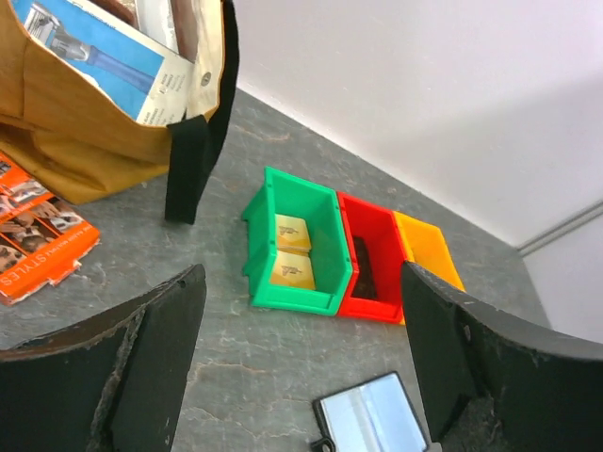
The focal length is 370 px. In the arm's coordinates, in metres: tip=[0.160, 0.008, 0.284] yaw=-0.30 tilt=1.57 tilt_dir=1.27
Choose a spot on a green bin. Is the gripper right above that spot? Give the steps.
Green bin: pixel (285, 195)
Spot straight below the gripper: (137, 420)
Gap right in the image ~ 0.110 m
Gap up in the image ~ 0.301 m
Image right, in the arm's axes = (cos(yaw), sin(yaw)) = (cos(-0.30), sin(-0.30)) = (0.955, -0.296)
Image up, in the arm's axes = (-sin(yaw), cos(yaw)) = (0.296, 0.955)
Move = gap right * image right + gap up * image up = 0.110 * (0.955, -0.296) + 0.301 * (0.296, 0.955) = (0.194, 0.255) m
Goal = tip + move = (0.160, 0.008) + (0.194, 0.255) = (0.354, 0.263) m
Length of the move = sqrt(0.194**2 + 0.255**2) = 0.320 m
Lined up (within 0.02 m)? 0.320 >= 0.02, so no
